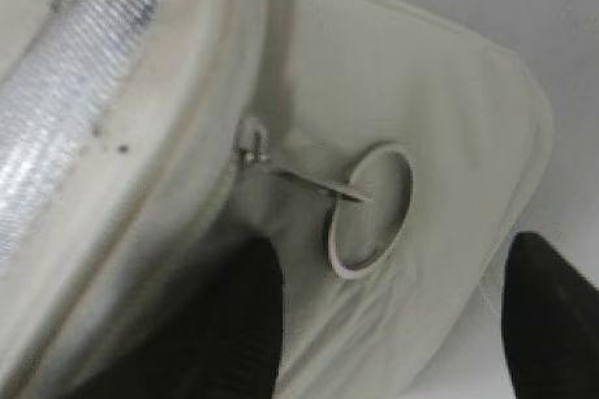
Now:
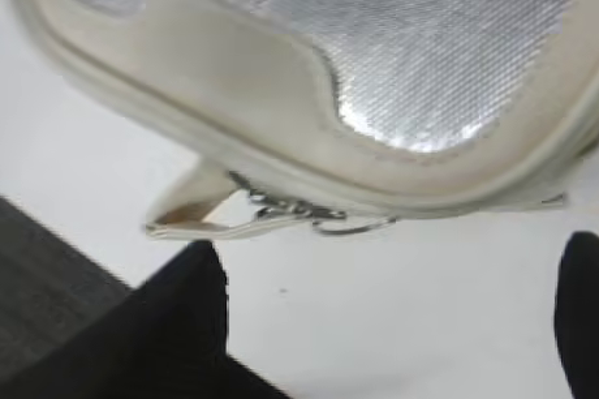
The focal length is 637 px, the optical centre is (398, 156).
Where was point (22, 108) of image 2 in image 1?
out of view
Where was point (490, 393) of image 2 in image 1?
out of view
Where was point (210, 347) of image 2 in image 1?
on the gripper
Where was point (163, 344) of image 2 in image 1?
on the gripper
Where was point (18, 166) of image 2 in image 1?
out of view
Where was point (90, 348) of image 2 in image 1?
on the gripper
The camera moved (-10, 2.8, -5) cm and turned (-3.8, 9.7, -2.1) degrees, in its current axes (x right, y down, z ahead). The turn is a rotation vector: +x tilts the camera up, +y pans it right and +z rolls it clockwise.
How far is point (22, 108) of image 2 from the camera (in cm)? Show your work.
Match in image 1: out of view, so can't triangulate
Estimated depth ≈ 34.5 cm
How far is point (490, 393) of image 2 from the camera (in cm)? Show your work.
Match in image 1: out of view, so can't triangulate
Estimated depth ≈ 26.6 cm
